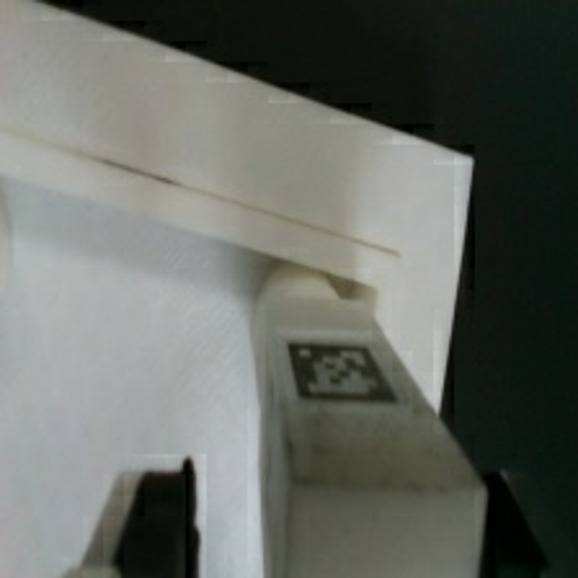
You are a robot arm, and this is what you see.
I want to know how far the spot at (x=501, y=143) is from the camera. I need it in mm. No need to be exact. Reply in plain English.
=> 156 millimetres.
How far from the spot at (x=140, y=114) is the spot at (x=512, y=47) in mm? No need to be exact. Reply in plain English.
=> Around 132 millimetres.
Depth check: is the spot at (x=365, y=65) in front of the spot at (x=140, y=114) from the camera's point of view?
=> no
